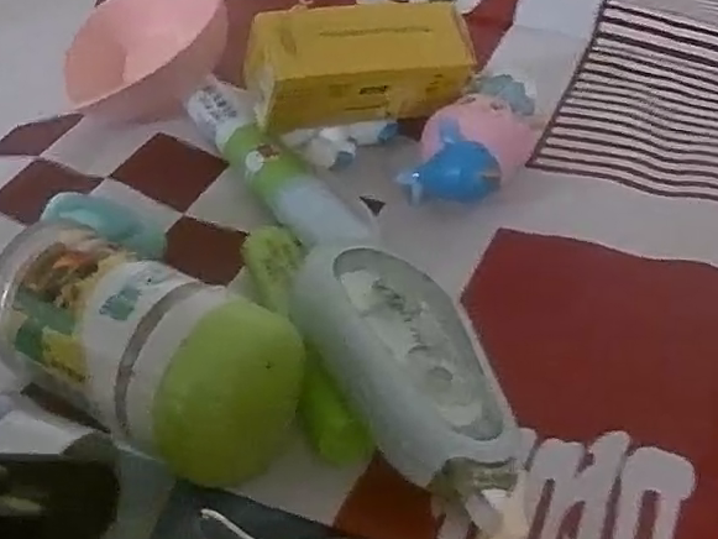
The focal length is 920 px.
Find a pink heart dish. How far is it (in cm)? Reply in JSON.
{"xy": [142, 48], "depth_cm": 32.8}
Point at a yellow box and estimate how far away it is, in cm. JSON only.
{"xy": [360, 62], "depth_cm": 28.4}
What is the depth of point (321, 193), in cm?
28.3
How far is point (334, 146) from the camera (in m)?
0.31
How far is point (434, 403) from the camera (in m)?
0.22
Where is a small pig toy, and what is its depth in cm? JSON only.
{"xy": [470, 142], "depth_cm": 28.8}
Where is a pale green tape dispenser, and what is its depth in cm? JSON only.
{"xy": [403, 370], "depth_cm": 22.2}
